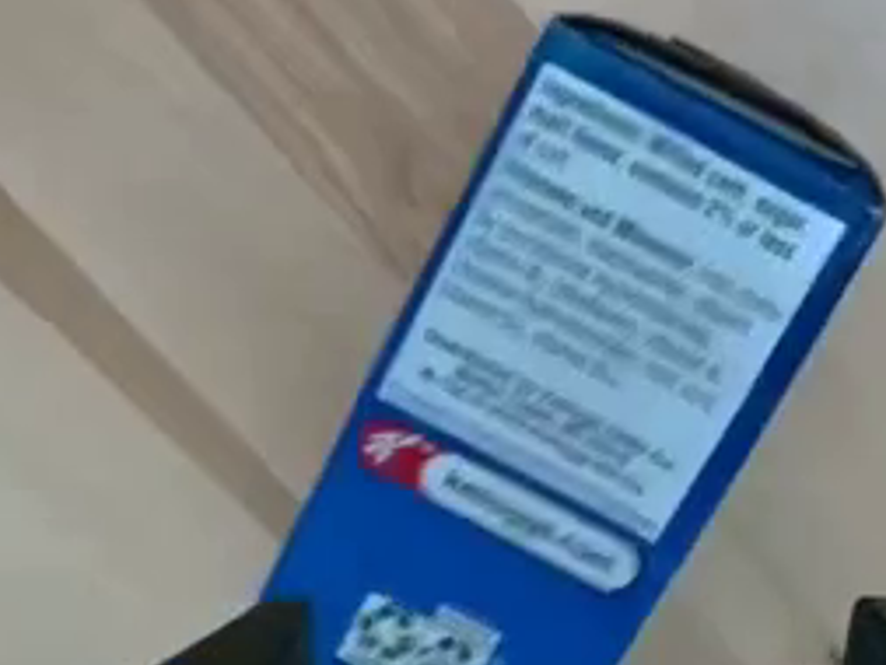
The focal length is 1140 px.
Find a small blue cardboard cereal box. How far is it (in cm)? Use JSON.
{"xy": [667, 218], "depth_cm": 12.7}
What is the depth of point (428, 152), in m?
0.195
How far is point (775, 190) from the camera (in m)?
0.124
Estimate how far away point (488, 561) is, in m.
0.142
